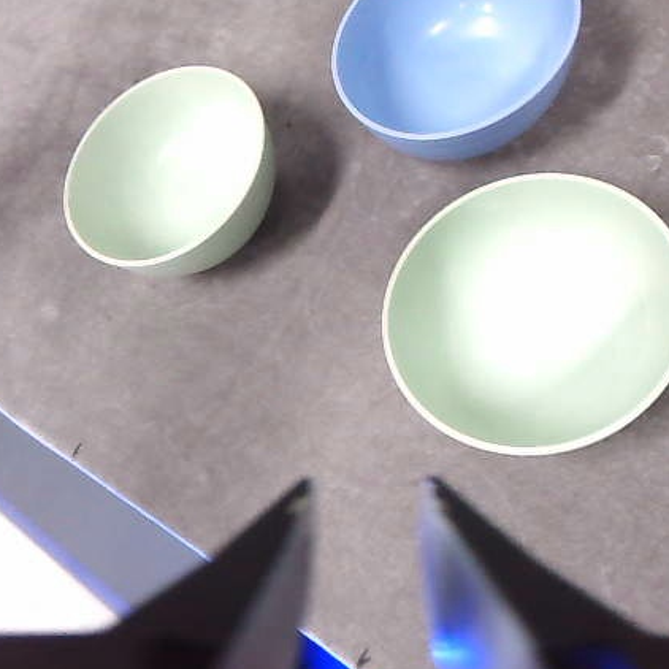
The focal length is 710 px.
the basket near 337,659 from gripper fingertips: not visible
